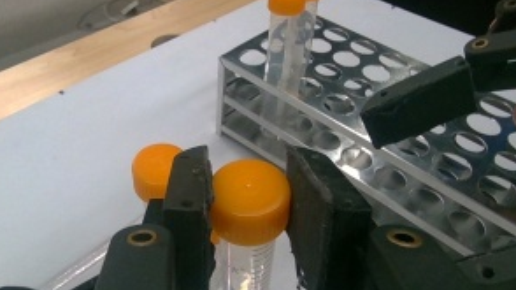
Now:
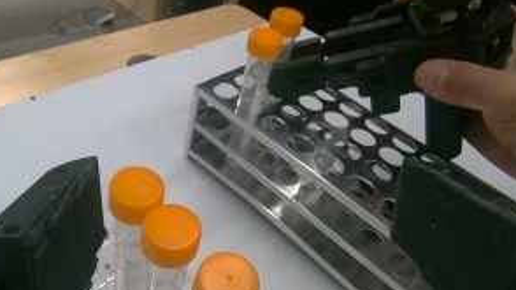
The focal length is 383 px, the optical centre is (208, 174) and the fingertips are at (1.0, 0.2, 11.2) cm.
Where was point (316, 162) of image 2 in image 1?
[358, 122]
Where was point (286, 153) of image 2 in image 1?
[325, 116]
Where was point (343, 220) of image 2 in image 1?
[394, 182]
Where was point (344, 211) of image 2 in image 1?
[395, 172]
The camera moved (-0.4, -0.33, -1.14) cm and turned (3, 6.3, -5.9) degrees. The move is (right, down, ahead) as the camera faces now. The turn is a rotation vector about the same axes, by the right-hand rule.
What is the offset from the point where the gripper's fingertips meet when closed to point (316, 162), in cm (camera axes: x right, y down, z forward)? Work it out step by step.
Match in image 1: (358, 122)
Lens distortion: small
Without the rotation = (358, 122) rotated by (-3, -6.3, 5.9) degrees = (314, 157)
Disparity in y = 157 − 162 = -5 px, too small to triangulate
Depth ≈ 24.3 cm
Right of the camera = (x − centre x) × depth ÷ focal length = (316 − 208) × 24.3 ÷ 383 = 6.9 cm
Down from the camera = (y − centre y) × depth ÷ focal length = (162 − 174) × 24.3 ÷ 383 = -0.8 cm
Offset = (right, down, depth) − fingertips = (6.9, -0.8, 24.3) − (1.0, 0.2, 11.2) = (5.9, -1.0, 13.1) cm
Between the fingers? no
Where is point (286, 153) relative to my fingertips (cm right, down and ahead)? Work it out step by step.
Match in image 1: (325, 116)
Lens distortion: small
Without the rotation = (325, 116) rotated by (-3, -6.3, 5.9) degrees = (284, 147)
Disparity in y = 147 − 153 = -6 px, too small to triangulate
Depth ≈ 24.5 cm
Right of the camera = (x − centre x) × depth ÷ focal length = (286 − 208) × 24.5 ÷ 383 = 5.0 cm
Down from the camera = (y − centre y) × depth ÷ focal length = (153 − 174) × 24.5 ÷ 383 = -1.3 cm
Offset = (right, down, depth) − fingertips = (5.0, -1.3, 24.5) − (1.0, 0.2, 11.2) = (4.0, -1.5, 13.3) cm
Between the fingers? no
